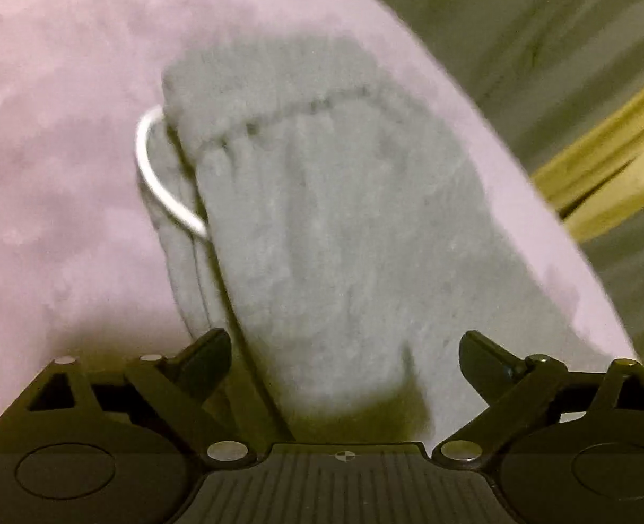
### Point to a lilac bed cover, then give the depth in inches.
(35, 155), 7.0 in

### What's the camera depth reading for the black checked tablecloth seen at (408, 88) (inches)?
No black checked tablecloth in this image.

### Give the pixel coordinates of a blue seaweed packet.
Can't see any blue seaweed packet.

